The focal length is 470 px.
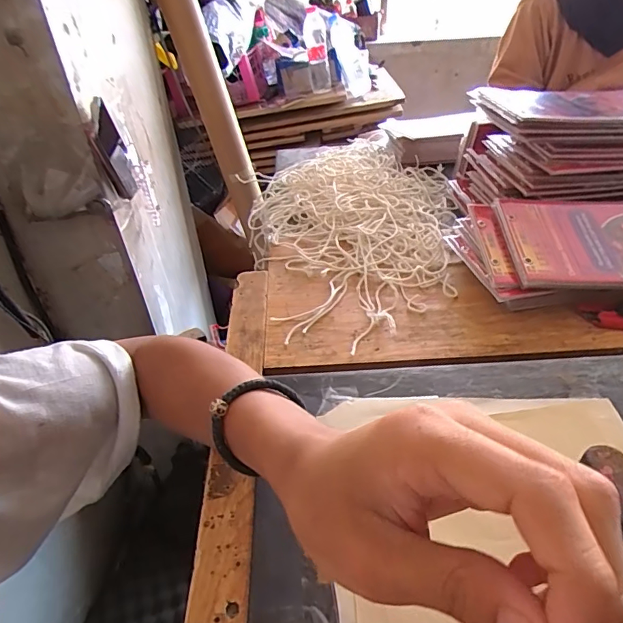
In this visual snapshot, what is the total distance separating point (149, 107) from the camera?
3.171ft

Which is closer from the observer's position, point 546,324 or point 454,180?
point 546,324

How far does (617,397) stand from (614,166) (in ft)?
0.936

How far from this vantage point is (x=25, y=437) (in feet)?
0.964

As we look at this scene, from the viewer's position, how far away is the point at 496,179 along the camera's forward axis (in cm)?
54.1

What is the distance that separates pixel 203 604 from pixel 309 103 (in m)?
1.432

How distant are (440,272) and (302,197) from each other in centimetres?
23.5

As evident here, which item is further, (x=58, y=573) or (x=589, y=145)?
(x=58, y=573)

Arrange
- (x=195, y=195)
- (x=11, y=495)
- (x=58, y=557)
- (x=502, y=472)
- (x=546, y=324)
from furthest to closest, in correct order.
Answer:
(x=195, y=195), (x=58, y=557), (x=546, y=324), (x=11, y=495), (x=502, y=472)

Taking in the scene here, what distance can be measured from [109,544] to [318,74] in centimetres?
142.9

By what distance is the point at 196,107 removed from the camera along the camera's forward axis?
1.462 meters

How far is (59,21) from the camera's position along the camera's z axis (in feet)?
2.131

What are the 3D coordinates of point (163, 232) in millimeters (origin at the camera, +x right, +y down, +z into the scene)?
(-323, -172, 1026)

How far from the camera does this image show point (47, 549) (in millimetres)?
891

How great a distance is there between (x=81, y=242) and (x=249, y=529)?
2.243ft

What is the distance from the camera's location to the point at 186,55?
4.121 feet

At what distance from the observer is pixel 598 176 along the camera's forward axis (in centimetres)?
51.3

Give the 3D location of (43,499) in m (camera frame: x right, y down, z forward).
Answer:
(-0.183, 0.129, 0.321)

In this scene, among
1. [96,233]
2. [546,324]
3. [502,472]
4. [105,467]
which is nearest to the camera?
[502,472]

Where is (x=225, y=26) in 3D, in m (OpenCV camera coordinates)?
(-0.236, -0.788, 1.295)

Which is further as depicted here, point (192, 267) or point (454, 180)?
point (192, 267)

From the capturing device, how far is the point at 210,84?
1.294 metres

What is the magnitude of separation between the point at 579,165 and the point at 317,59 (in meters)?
1.138
